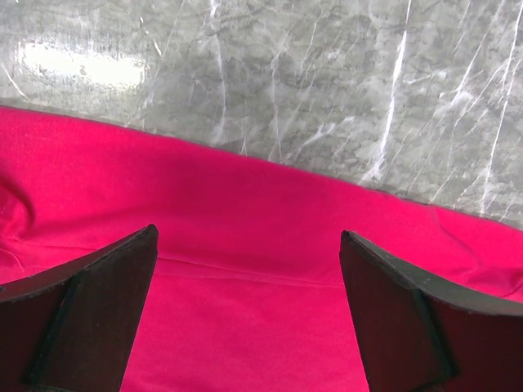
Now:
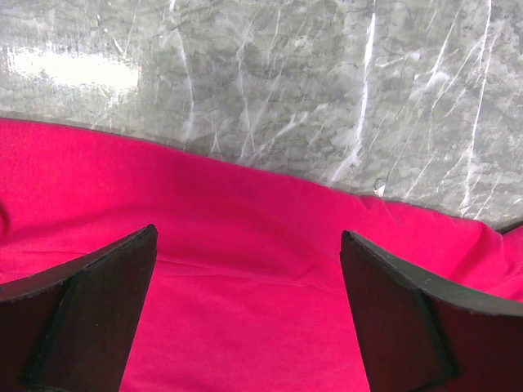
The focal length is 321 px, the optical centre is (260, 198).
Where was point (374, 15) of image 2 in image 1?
[406, 32]
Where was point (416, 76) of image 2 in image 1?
[441, 94]
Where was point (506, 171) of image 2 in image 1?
[520, 192]
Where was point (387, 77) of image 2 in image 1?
[414, 93]
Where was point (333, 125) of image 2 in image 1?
[358, 137]
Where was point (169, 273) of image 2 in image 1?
[188, 276]
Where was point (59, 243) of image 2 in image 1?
[82, 240]
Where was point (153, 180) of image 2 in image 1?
[180, 181]
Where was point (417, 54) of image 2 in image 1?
[443, 73]
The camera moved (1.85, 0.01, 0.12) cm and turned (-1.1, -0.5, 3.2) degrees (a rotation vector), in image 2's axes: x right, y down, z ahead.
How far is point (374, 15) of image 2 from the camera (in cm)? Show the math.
In image 1: (406, 32)
Lens distortion: small
Corrected for the turn = (406, 32) rotated by (1.1, 0.5, -3.2) degrees = (401, 15)
Disparity in x = 401 - 374 = 27 px
Pixels from centre = 401 - 260 = 141 px
Depth = (focal length · move right - pixels from centre · move ahead) / disparity = (321 · 1.85 - 141 · 0.12) / 27 = (593.85 - 16.92) / 27 = 576.93 / 27 = 21.4 cm
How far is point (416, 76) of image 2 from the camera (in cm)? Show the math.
In image 1: (441, 94)
Lens distortion: small
Corrected for the turn = (441, 94) rotated by (1.1, 0.5, -3.2) degrees = (440, 76)
Disparity in x = 440 - 416 = 24 px
Pixels from centre = 440 - 260 = 180 px
Depth = (focal length · move right - pixels from centre · move ahead) / disparity = (321 · 1.85 - 180 · 0.12) / 24 = (593.85 - 21.6) / 24 = 572.25 / 24 = 23.8 cm
